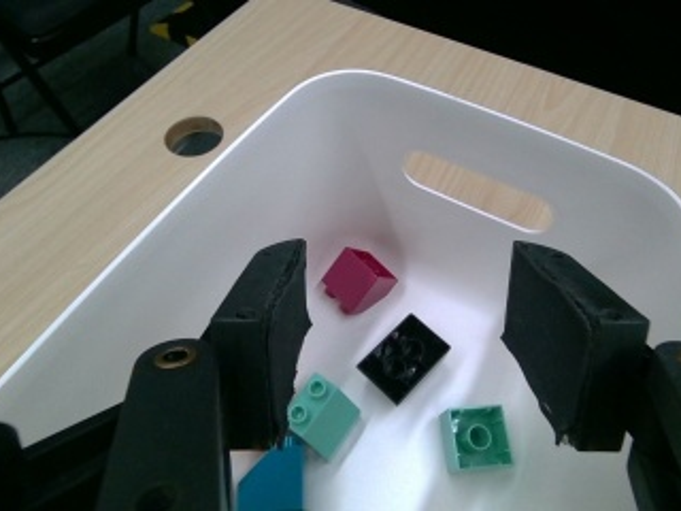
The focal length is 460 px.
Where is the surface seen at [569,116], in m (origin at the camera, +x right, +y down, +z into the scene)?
(0.214, -0.131, 0.418)

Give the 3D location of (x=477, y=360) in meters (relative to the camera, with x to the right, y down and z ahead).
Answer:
(0.087, 0.067, 0.288)

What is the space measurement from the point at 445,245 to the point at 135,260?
0.580ft

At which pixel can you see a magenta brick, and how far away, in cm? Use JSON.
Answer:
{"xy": [360, 279], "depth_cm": 29.1}

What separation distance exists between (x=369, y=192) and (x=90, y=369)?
168 mm

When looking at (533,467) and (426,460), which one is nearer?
(533,467)

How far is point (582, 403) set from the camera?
73 mm

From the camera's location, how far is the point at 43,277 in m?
0.33

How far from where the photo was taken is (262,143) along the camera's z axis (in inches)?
8.11

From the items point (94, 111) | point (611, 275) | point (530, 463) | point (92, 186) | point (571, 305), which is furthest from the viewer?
point (94, 111)

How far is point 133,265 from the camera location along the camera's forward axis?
0.17 metres

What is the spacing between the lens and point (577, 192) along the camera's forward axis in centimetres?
20.5

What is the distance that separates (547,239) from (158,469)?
228 millimetres

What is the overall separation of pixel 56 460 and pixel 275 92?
16.18 inches

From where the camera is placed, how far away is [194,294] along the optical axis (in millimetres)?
208

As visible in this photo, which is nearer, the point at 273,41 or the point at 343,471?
the point at 343,471

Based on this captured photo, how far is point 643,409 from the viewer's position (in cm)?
6.9

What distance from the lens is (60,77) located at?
4.696 feet
